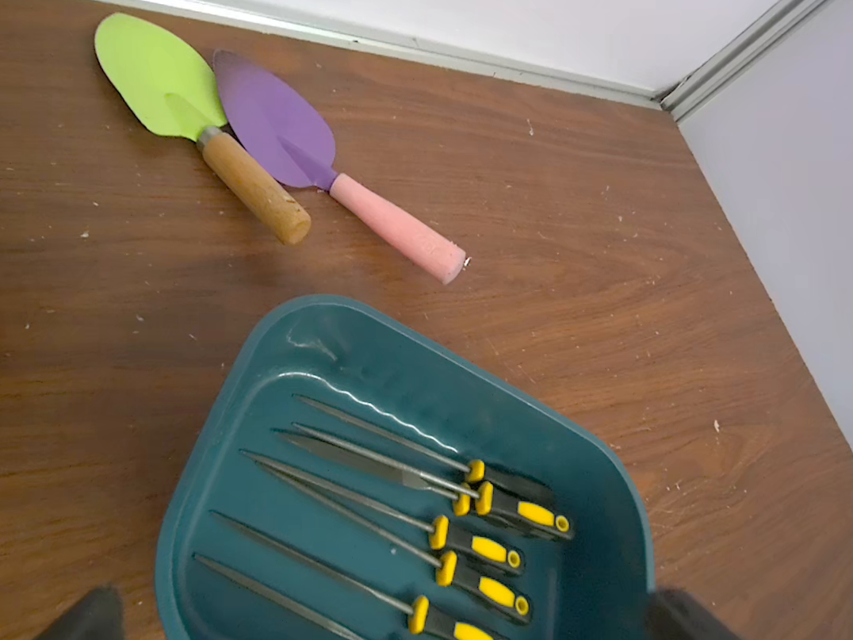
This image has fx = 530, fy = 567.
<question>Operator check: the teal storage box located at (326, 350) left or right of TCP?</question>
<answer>The teal storage box located at (326, 350)? left.</answer>
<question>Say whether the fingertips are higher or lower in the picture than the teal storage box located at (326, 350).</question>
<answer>In the picture, the fingertips appear lower than the teal storage box located at (326, 350).</answer>
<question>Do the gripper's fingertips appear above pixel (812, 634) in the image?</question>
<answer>Yes.</answer>
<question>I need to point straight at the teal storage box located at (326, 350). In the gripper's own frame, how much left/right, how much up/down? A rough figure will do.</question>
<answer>You'd move 3 cm left and 7 cm down.</answer>
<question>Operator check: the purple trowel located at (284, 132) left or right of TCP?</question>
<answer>The purple trowel located at (284, 132)? left.</answer>
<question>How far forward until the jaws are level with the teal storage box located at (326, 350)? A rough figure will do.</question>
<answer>Approximately 19 cm.</answer>
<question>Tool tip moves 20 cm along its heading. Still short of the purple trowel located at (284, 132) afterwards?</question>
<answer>yes</answer>
